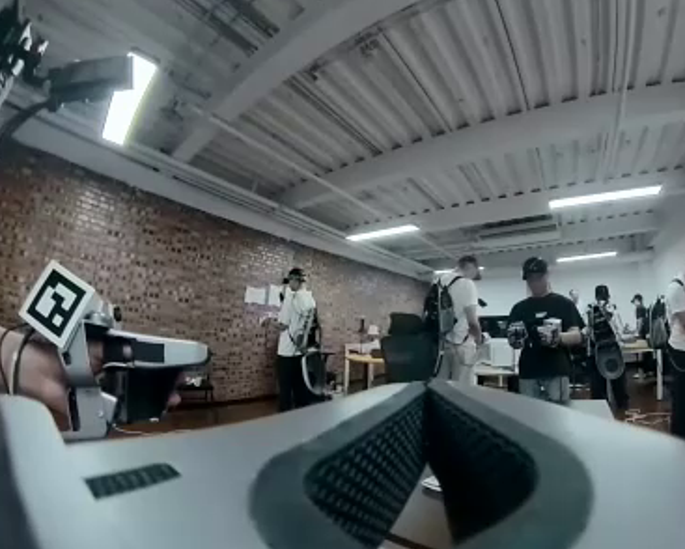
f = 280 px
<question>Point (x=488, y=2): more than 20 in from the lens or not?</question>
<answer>yes</answer>
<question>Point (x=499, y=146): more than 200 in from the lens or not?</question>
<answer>no</answer>
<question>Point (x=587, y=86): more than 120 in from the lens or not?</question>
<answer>no</answer>
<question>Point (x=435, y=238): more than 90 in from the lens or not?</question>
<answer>yes</answer>
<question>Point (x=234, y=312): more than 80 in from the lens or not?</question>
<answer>yes</answer>
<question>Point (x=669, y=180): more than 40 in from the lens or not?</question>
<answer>yes</answer>
